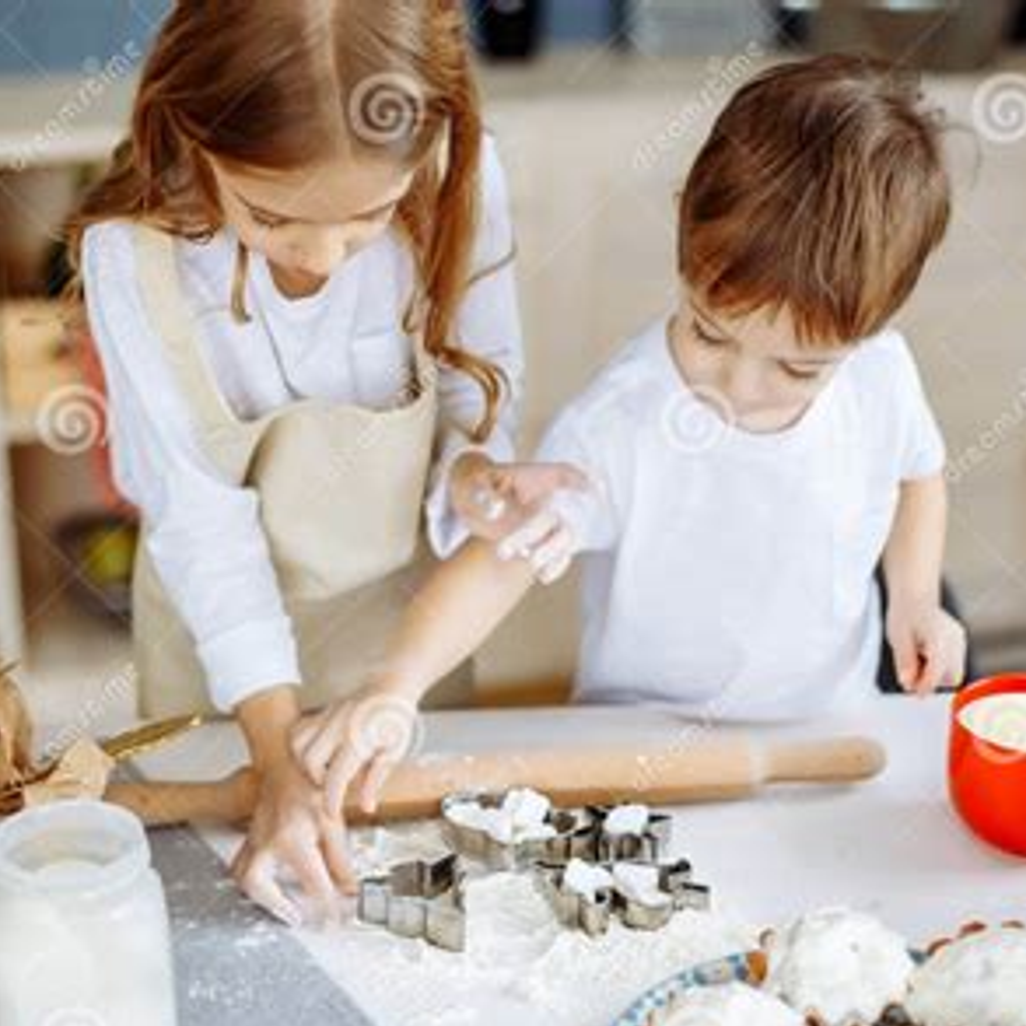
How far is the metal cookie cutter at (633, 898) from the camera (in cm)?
73.2
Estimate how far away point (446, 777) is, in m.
0.801
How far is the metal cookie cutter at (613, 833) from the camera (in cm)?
76.1
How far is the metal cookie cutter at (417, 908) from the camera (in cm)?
73.7
